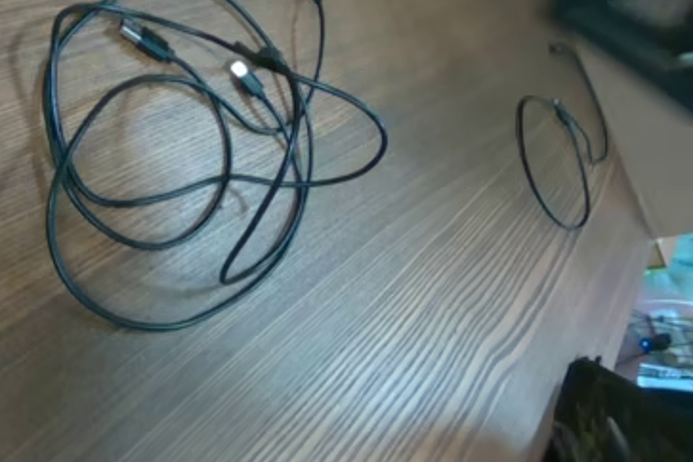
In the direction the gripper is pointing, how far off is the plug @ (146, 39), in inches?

10.7 inches

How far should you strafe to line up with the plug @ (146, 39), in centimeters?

Left 7.1 centimeters

